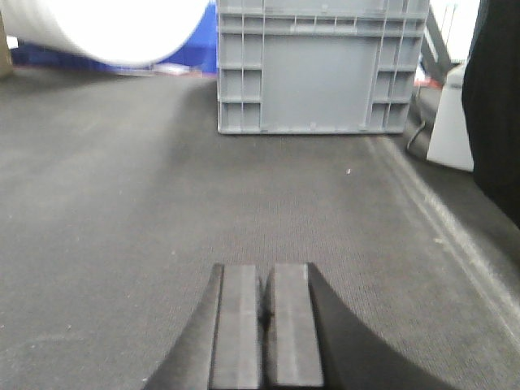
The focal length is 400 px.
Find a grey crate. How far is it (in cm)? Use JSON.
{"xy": [321, 66], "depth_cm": 77.2}
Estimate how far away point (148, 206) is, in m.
0.546
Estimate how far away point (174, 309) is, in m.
0.371
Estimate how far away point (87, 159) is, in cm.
68.7
